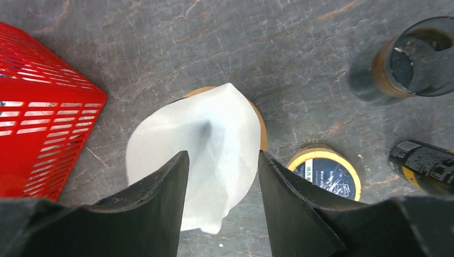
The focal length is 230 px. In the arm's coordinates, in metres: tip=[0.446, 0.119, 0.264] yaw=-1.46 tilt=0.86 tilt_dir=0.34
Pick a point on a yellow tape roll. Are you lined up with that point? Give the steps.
Yellow tape roll: pixel (324, 173)
Going straight down, the gripper lands at: (231, 150)
Offset right in the picture ≈ 0.092 m
Offset up in the picture ≈ -0.059 m
Picture right, in the arm's axes = (cos(yaw), sin(yaw)) = (cos(-1.46), sin(-1.46)) = (0.111, -0.994)
Picture up, in the arm's axes = (-sin(yaw), cos(yaw)) = (0.994, 0.111)
Move = offset right * picture right + offset up * picture up = 0.092 * (0.111, -0.994) + (-0.059) * (0.994, 0.111) = (-0.048, -0.098) m
Goal = tip + move = (0.446, 0.119) + (-0.048, -0.098) = (0.398, 0.021) m
Length of the move = sqrt((-0.048)^2 + (-0.098)^2) = 0.109 m
Lined up (within 0.02 m)? 0.109 >= 0.02, so no
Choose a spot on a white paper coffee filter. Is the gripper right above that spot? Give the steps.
White paper coffee filter: pixel (203, 134)
Going straight down, the gripper lands at: (231, 150)
Offset right in the picture ≈ -0.021 m
Offset up in the picture ≈ 0.012 m
Picture right, in the arm's axes = (cos(yaw), sin(yaw)) = (cos(-1.46), sin(-1.46)) = (0.111, -0.994)
Picture up, in the arm's axes = (-sin(yaw), cos(yaw)) = (0.994, 0.111)
Move = offset right * picture right + offset up * picture up = -0.021 * (0.111, -0.994) + 0.012 * (0.994, 0.111) = (0.010, 0.022) m
Goal = tip + move = (0.446, 0.119) + (0.010, 0.022) = (0.456, 0.141) m
Length of the move = sqrt(0.010^2 + 0.022^2) = 0.024 m
Lined up (within 0.02 m)? 0.024 >= 0.02, so no
